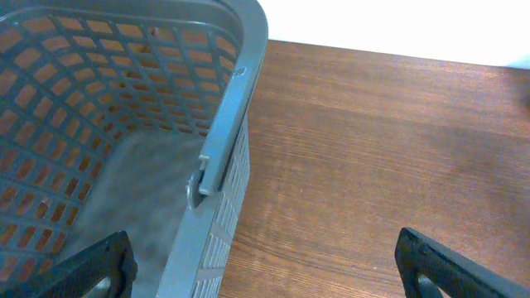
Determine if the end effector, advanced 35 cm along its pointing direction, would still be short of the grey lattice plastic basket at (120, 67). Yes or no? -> no
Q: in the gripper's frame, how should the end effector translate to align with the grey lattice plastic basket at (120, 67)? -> 18.4 cm to the left, then 1.7 cm up
